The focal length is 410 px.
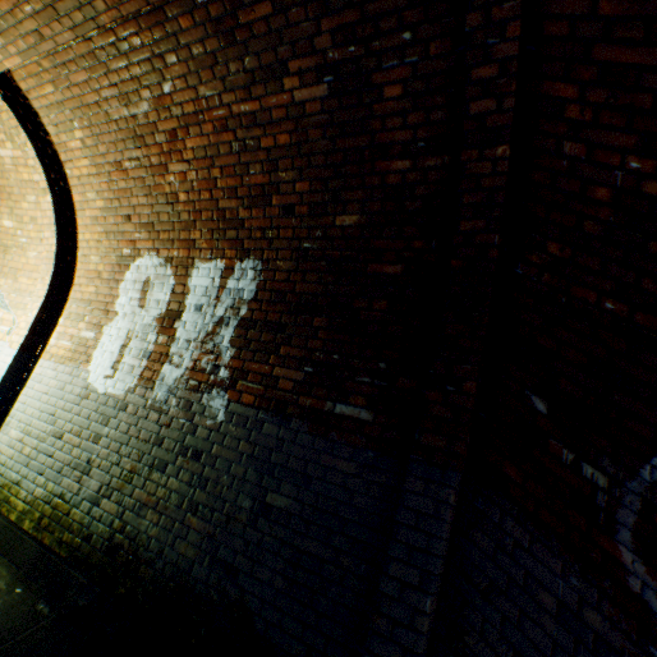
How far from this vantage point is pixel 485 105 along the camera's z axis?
2510mm

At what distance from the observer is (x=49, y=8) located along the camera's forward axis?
3334mm

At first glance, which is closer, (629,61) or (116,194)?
(629,61)

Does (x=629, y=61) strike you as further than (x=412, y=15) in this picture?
No

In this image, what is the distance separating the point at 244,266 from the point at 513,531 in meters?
2.90

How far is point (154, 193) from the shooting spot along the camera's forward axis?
14.0 feet

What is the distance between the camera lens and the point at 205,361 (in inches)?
145

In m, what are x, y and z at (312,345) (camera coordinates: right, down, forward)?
(-0.14, 0.14, 3.30)

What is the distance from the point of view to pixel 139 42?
11.4 ft

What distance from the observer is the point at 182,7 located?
3.12 m

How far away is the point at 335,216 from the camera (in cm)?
335

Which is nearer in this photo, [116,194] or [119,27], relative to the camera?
[119,27]

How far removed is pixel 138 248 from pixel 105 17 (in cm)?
205

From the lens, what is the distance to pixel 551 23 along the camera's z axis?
2.35 metres

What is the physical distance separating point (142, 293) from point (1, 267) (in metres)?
2.99

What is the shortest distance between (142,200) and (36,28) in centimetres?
160

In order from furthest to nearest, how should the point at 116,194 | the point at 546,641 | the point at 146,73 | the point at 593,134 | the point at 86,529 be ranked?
1. the point at 116,194
2. the point at 146,73
3. the point at 86,529
4. the point at 593,134
5. the point at 546,641

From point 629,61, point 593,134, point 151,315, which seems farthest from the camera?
point 151,315

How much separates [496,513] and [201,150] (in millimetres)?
3754

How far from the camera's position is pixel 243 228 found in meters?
3.80

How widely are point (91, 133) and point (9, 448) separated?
3550 millimetres

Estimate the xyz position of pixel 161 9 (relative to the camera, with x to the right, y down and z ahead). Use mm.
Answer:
(-1305, -2461, 3188)

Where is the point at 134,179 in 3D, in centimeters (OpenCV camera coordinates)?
(-211, -160, 435)
